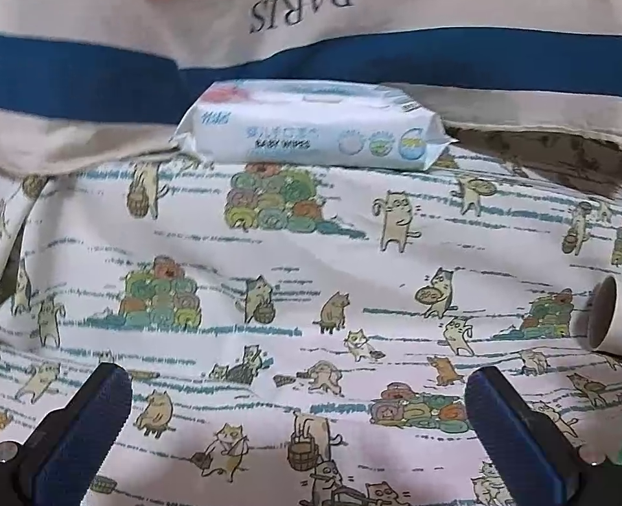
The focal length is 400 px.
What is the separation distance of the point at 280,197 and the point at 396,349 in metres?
0.16

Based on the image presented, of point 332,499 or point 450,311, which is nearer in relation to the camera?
point 332,499

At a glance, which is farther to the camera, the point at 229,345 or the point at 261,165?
the point at 229,345

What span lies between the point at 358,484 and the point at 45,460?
0.18 metres

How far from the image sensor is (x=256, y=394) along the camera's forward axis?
0.883 ft

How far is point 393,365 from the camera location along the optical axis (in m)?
0.32

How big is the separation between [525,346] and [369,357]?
0.17 m

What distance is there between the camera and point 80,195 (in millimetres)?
286

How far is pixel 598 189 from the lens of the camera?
397 mm

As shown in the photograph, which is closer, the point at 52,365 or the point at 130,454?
the point at 130,454

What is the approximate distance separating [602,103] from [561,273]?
0.584 feet

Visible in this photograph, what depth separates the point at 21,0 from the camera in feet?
0.67

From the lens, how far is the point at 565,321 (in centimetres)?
37.6

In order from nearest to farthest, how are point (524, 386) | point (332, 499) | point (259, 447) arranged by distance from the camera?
point (332, 499) → point (259, 447) → point (524, 386)

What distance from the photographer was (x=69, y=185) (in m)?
0.28

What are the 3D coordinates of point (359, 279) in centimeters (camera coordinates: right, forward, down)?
(4.1, 33.1, 2.2)

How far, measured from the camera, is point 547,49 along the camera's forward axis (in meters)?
0.31

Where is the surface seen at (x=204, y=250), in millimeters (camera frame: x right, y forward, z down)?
(-84, 307, -2)

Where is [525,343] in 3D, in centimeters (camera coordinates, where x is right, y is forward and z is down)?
(21.9, 35.7, 9.2)

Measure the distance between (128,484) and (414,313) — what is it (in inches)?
10.60

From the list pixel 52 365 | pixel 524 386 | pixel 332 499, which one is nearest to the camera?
pixel 332 499

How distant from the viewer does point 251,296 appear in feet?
1.07

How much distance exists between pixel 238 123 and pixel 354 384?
21.3 cm
